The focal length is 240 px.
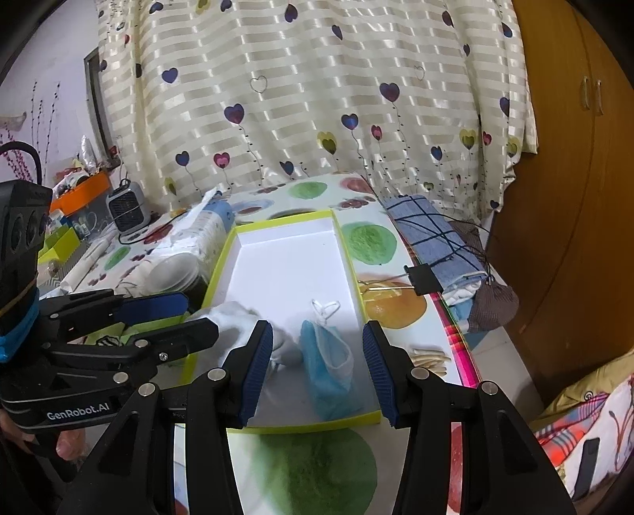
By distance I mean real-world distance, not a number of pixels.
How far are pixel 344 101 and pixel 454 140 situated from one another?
385 millimetres

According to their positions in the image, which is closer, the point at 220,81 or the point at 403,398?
the point at 403,398

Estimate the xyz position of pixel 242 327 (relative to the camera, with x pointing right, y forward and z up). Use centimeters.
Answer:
(-5.7, 18.3, -4.9)

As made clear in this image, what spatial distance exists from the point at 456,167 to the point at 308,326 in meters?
0.778

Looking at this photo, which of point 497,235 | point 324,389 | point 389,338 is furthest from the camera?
point 497,235

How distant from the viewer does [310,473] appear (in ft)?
0.402

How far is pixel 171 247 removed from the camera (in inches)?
10.77

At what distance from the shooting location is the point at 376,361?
0.094 m

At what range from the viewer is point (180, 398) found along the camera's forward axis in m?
0.067

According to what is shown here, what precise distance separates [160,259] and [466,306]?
68.1 centimetres

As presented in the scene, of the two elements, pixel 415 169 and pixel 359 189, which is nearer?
pixel 359 189

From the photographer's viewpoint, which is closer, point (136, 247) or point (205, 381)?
point (205, 381)

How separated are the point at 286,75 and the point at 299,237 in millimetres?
493

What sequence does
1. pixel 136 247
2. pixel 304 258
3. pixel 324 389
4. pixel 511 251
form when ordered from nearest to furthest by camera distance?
pixel 324 389 < pixel 304 258 < pixel 136 247 < pixel 511 251

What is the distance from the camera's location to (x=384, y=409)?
0.247 feet

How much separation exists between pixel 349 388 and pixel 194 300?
187 millimetres

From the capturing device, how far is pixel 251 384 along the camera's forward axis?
0.262 ft

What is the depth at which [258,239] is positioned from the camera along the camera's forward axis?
1.182ft

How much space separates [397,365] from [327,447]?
0.357ft

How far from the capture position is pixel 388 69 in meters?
0.506

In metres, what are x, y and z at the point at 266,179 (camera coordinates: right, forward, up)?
(-0.150, 0.709, 0.265)

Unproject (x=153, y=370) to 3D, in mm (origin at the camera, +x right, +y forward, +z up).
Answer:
(-78, 91, -50)

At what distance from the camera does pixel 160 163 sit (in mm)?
597
